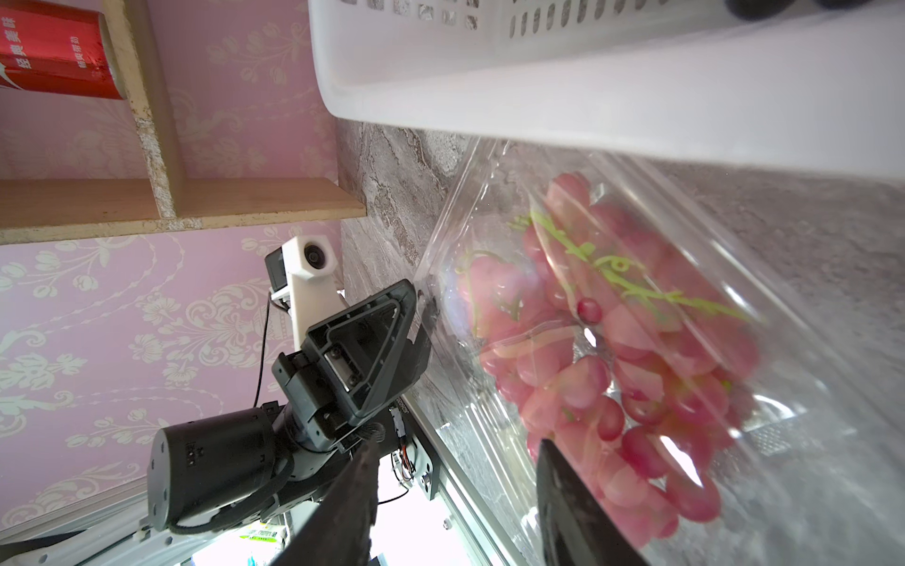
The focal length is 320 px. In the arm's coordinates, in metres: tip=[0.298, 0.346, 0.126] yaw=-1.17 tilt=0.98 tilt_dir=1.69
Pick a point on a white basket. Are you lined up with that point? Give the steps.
White basket: at (658, 79)
Spot straight below the gripper: (642, 355)
Error right in the image: about 0.042 m
Error up in the image: about 0.086 m
Image right, in the arm's axes = (cos(yaw), sin(yaw)) = (cos(-1.17), sin(-1.17)) = (0.390, -0.921)
Image up, in the arm's axes = (-sin(yaw), cos(yaw)) = (0.921, 0.390)
Move = error right * image right + error up * image up = 0.042 * (0.390, -0.921) + 0.086 * (0.921, 0.390) = (0.096, -0.005) m
Goal = tip + move = (0.298, 0.346) + (0.096, -0.005) = (0.394, 0.341) m
Distance to move = sqrt(0.096^2 + (-0.005)^2) = 0.096 m
Lined up (within 0.02 m)? 0.096 >= 0.02, so no
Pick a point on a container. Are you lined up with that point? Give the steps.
Container: at (714, 348)
Spot straight below the gripper: (642, 355)
Error right in the image: about 0.029 m
Error up in the image: about 0.016 m
Image right, in the arm's axes = (cos(yaw), sin(yaw)) = (cos(-1.17), sin(-1.17)) = (0.390, -0.921)
Image up, in the arm's axes = (-sin(yaw), cos(yaw)) = (0.921, 0.390)
Move = error right * image right + error up * image up = 0.029 * (0.390, -0.921) + 0.016 * (0.921, 0.390) = (0.026, -0.020) m
Goal = tip + move = (0.298, 0.346) + (0.026, -0.020) = (0.324, 0.326) m
Distance to move = sqrt(0.026^2 + (-0.020)^2) = 0.033 m
Lined up (within 0.02 m)? 0.033 >= 0.02, so no
